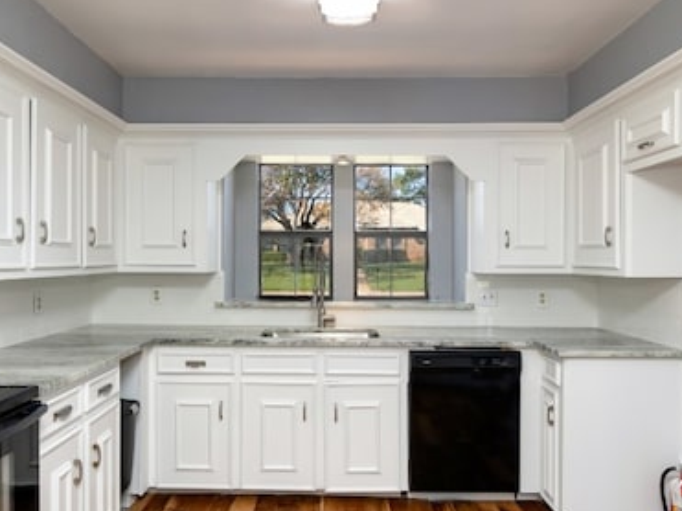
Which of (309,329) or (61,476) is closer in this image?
(61,476)

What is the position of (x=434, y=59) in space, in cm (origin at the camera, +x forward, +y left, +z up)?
(330, -53, 112)

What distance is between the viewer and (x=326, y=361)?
3.14 meters

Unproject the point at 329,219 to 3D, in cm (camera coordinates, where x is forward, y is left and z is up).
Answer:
(478, 10, 30)

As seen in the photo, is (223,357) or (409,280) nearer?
(223,357)

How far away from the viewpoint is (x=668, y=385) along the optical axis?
2.79 meters

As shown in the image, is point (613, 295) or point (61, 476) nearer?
point (61, 476)

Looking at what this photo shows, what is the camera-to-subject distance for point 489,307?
12.1 ft

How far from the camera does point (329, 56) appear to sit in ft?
10.6

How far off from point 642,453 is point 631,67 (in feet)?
6.23

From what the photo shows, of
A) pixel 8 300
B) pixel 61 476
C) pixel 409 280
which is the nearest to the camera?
pixel 61 476

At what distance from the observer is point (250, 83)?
3.60 m

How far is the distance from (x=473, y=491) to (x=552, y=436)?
0.54m

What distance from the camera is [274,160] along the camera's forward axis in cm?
466

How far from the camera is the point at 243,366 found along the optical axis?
10.3ft

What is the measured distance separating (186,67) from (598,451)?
309cm

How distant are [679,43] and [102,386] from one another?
114 inches

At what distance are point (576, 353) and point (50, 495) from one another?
236 cm

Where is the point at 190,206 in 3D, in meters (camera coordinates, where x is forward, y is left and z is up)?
(3.45, 0.93, 0.30)

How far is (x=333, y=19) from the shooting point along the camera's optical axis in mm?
2447

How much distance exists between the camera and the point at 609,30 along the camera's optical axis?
296 centimetres

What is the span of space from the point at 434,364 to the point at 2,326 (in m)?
2.18

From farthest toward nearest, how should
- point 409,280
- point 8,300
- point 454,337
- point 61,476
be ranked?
point 409,280 > point 454,337 > point 8,300 > point 61,476
